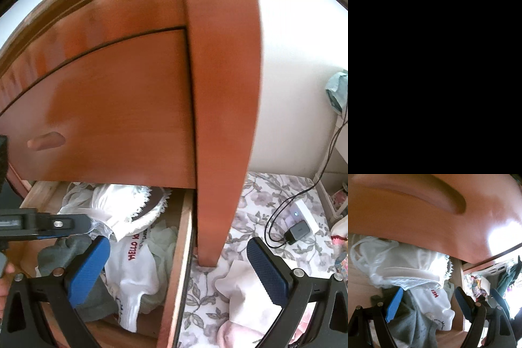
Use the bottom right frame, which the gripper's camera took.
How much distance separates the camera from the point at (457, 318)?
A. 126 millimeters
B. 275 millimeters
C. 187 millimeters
C
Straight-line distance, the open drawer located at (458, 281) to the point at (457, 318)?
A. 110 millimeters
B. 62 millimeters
A
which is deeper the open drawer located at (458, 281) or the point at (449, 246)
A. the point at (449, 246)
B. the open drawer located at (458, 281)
B
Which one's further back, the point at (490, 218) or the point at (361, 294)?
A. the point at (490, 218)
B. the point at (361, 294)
B
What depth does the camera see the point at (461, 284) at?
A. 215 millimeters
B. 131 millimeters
A
